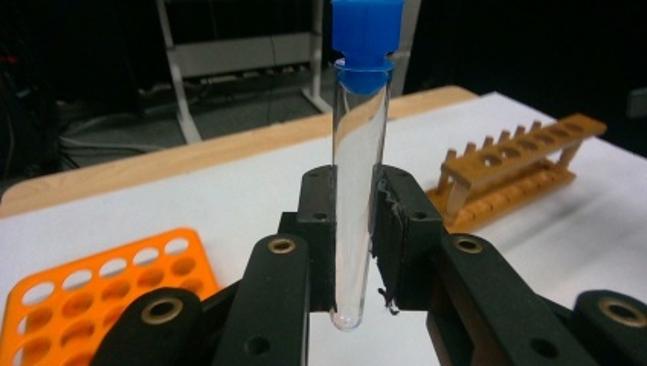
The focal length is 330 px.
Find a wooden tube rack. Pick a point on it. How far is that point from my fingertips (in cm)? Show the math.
Where the fingertips would meet: at (351, 205), depth ~ 11.4 cm
Wooden tube rack: at (504, 173), depth ~ 30.6 cm
Forward = object depth - fingertip depth = 30.6 - 11.4 = 19.2 cm
Right of the fingertips ~ 15.8 cm
Down from the fingertips ~ -1.7 cm
Distance = sqrt(forward**2 + right**2 + down**2) = sqrt(19.2**2 + 15.8**2 + (-1.7)**2) = 24.9 cm
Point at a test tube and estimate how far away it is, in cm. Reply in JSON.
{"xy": [362, 84], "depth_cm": 6.9}
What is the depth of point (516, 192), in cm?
39.2
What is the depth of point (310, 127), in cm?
55.8
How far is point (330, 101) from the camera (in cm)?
204.4
